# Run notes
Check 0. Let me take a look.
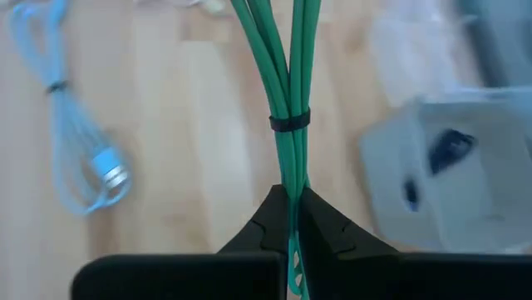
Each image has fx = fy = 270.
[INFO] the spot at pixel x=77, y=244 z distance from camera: 202 mm
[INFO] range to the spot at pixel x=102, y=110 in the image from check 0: 226 mm
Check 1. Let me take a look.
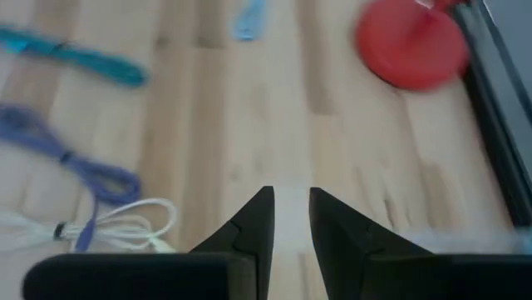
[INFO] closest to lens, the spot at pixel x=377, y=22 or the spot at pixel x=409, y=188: the spot at pixel x=409, y=188
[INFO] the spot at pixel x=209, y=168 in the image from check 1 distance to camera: 267 mm
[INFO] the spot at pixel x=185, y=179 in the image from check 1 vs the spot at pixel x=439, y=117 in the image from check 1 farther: the spot at pixel x=439, y=117 in the image from check 1
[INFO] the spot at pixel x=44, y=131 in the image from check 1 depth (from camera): 251 mm
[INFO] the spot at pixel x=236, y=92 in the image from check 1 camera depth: 301 mm
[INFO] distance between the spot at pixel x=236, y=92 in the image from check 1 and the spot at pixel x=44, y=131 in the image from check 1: 189 mm
